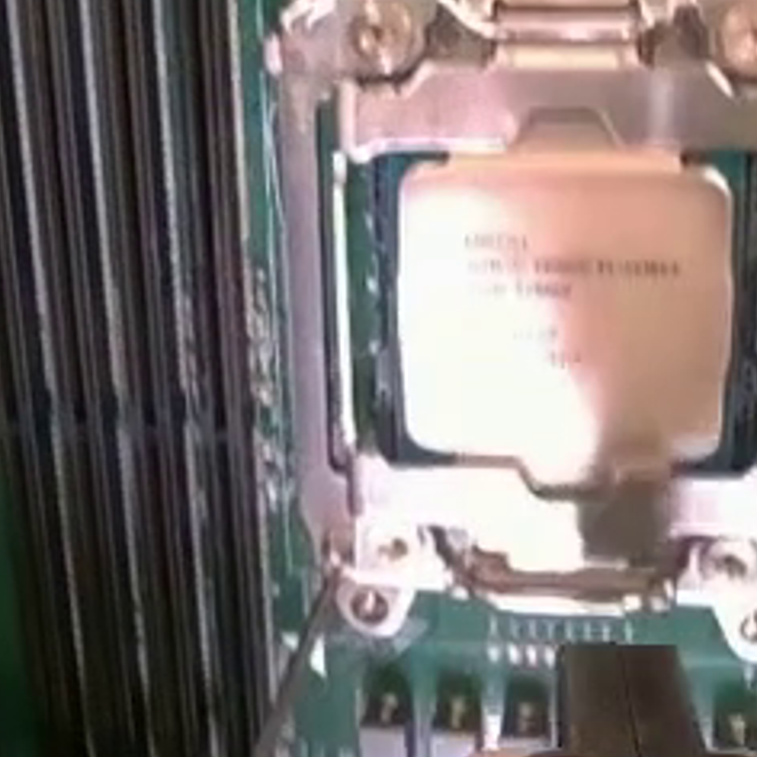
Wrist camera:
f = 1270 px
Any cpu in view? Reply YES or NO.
YES
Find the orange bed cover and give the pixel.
I can't see the orange bed cover here.
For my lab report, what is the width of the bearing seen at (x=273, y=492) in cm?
The camera can't see the bearing from here.
